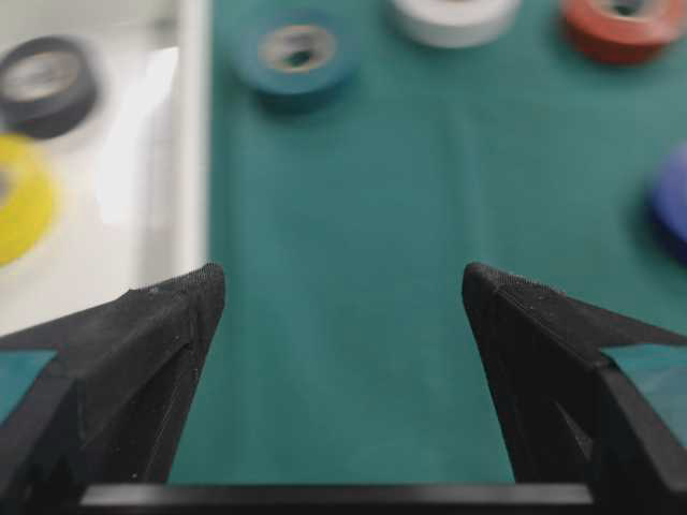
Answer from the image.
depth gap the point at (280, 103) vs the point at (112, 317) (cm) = 28.7
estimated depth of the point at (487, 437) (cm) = 31.5
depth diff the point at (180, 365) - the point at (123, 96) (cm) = -28.0
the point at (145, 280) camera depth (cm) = 36.0
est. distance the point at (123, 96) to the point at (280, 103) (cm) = 9.9
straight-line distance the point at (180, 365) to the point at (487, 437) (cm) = 21.1
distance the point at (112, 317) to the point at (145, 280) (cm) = 24.7
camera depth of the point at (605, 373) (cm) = 9.5
